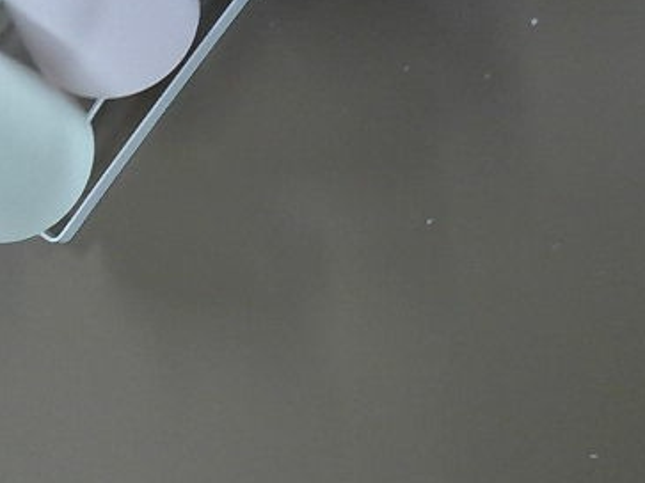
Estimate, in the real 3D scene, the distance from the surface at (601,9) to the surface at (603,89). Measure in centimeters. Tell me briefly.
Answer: About 3.8 cm, straight-line.
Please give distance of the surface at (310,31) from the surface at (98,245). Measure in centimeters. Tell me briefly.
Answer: It comes to 15.4 cm.
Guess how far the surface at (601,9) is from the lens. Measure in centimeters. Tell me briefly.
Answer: About 40.7 cm.
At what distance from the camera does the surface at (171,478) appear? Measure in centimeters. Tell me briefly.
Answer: Roughly 41.2 cm from the viewpoint.
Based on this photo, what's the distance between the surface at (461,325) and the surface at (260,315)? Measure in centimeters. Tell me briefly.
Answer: About 9.8 cm, straight-line.
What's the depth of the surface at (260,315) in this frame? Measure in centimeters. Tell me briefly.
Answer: Depth: 41.3 cm.
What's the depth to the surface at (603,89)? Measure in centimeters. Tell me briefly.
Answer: About 40.5 cm.
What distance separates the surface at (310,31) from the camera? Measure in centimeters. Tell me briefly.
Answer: 41.7 cm or so.
